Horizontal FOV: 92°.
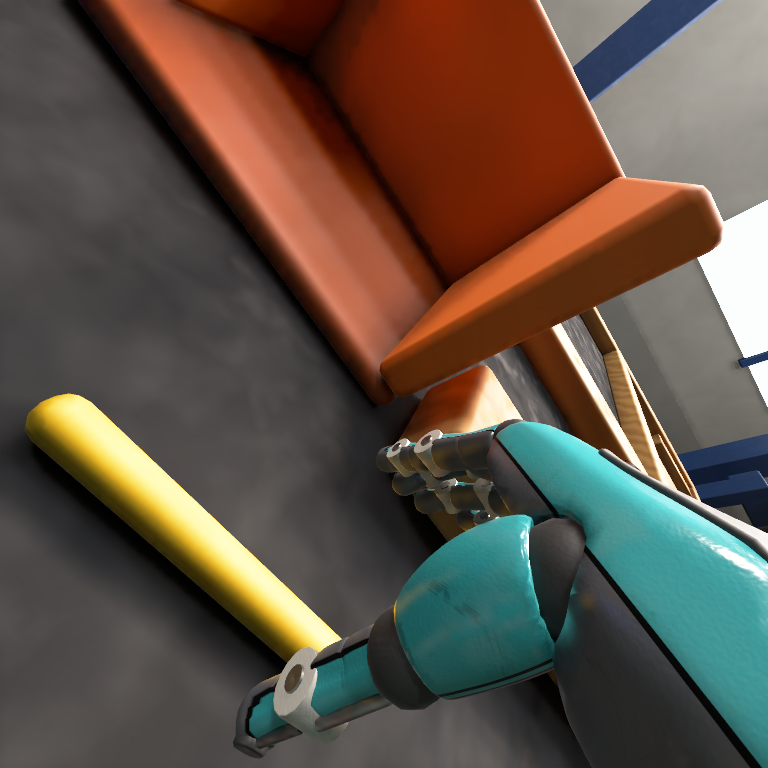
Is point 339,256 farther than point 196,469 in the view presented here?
Yes

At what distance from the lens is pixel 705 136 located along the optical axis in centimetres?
276.4

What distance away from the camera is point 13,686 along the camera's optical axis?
9.8 cm

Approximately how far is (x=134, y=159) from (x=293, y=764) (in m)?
0.283

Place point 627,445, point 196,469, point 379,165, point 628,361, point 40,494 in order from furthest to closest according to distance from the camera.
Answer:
point 628,361 → point 627,445 → point 379,165 → point 196,469 → point 40,494

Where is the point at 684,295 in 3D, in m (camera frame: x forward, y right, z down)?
(3.271, 2.680, -0.789)

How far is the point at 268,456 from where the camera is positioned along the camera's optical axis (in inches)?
7.16

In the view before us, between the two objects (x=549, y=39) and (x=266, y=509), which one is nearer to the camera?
(x=266, y=509)

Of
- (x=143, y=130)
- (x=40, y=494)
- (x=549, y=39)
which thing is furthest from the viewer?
(x=549, y=39)

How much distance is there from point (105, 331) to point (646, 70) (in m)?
4.020

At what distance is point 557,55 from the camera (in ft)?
0.950

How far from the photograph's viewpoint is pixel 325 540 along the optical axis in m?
0.187

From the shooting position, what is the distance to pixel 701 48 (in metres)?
2.572

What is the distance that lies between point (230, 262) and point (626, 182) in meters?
0.267

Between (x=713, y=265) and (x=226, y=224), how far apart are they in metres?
4.148

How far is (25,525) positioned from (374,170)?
394mm

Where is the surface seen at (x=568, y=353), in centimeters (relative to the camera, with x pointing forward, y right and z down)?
(58.2, 29.3, -4.8)

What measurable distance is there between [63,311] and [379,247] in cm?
23.5

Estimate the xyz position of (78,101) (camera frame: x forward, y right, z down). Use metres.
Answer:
(0.181, -0.151, -0.139)

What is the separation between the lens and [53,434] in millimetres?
112

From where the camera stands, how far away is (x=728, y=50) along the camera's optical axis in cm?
253.2

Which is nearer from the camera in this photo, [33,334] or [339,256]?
[33,334]

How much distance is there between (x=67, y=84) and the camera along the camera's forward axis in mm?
180
